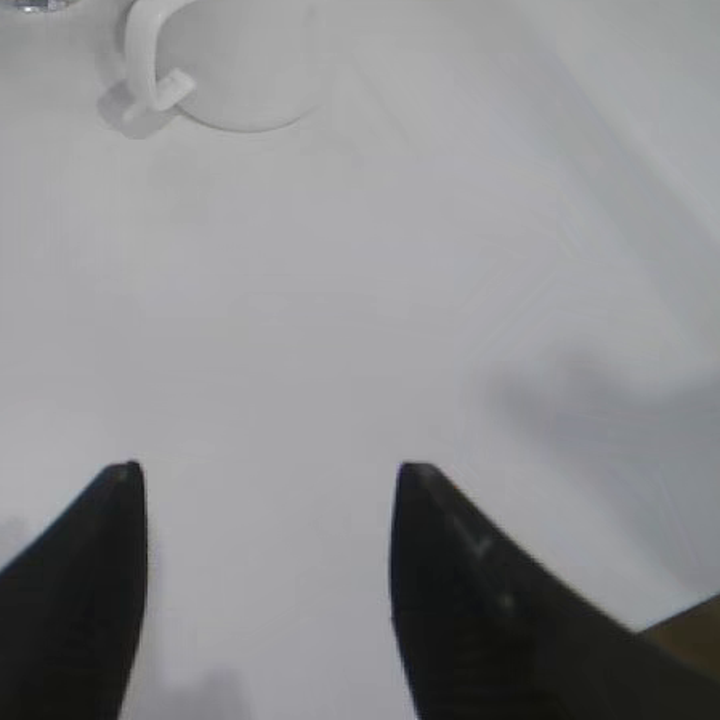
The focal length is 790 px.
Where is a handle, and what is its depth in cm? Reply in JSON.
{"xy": [149, 13], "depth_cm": 32.0}
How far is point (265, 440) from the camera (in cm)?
29.6
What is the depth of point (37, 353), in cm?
31.2
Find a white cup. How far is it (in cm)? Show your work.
Position in the image: (236, 37)
Endpoints: (125, 40), (329, 40)
Size in pixels = 329 - 125 = 204 px
Actual size ≈ 9.2 cm
Distance from the camera = focal length · actual size / size in pixels = 790 · 9.2 / 204 = 35.6 cm
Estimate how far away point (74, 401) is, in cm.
30.1
